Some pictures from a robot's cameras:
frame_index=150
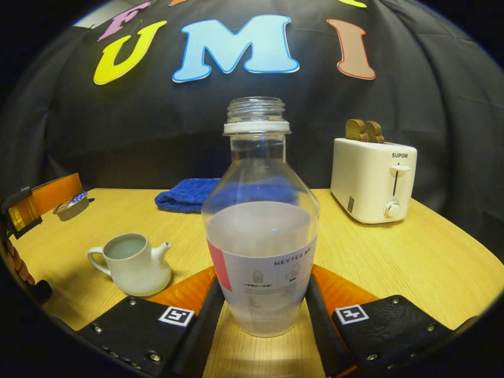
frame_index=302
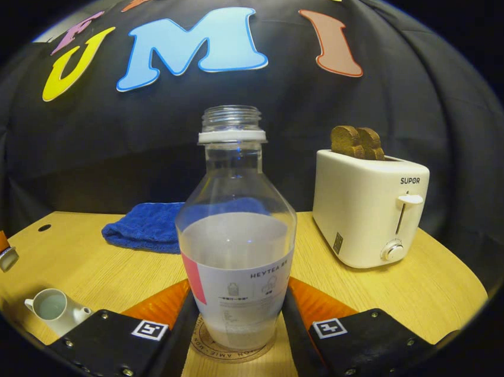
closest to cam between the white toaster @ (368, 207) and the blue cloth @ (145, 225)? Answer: white toaster
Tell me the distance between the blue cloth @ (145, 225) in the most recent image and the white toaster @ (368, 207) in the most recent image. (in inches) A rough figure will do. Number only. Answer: 13
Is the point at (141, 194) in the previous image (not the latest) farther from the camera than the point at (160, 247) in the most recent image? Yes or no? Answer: yes
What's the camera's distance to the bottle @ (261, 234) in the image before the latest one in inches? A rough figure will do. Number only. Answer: 3
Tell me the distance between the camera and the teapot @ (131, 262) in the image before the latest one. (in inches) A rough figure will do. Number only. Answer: 5
